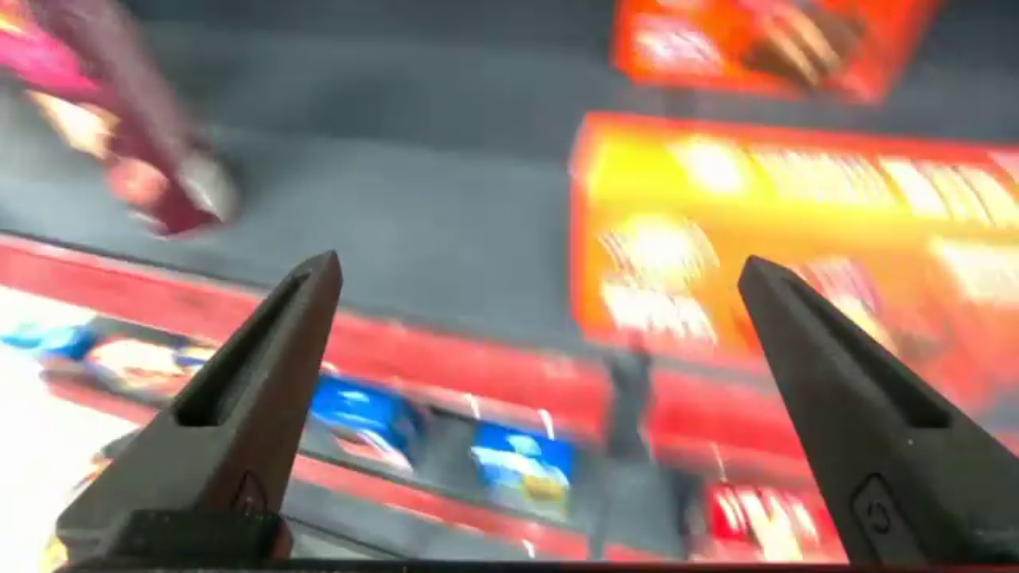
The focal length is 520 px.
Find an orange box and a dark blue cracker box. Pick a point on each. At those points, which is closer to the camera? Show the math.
Orange box: pixel (776, 46), depth ~ 38.7 cm
Dark blue cracker box: pixel (526, 460), depth ~ 53.9 cm
Compare the depths: 38.7 < 53.9
Answer: orange box
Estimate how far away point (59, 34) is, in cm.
24.3
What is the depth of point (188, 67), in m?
0.506
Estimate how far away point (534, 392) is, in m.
0.300
